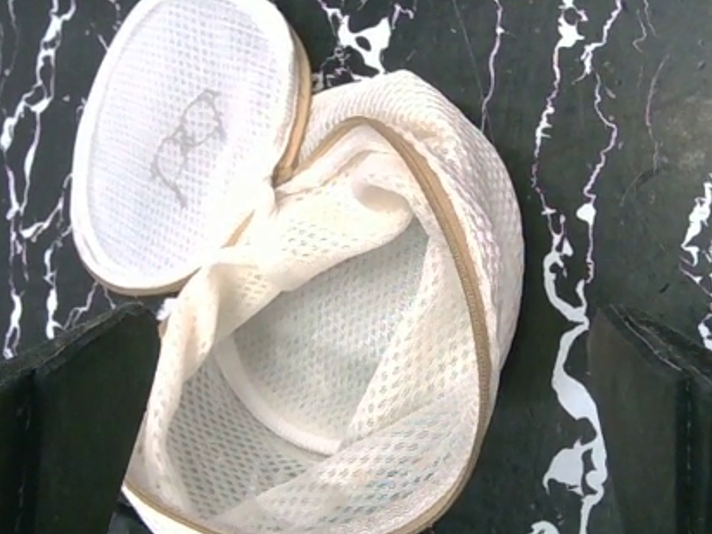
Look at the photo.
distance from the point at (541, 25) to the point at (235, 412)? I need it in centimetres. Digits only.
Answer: 21.1
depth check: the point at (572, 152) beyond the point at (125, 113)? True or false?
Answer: false
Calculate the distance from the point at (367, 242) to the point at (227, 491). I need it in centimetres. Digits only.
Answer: 11.0
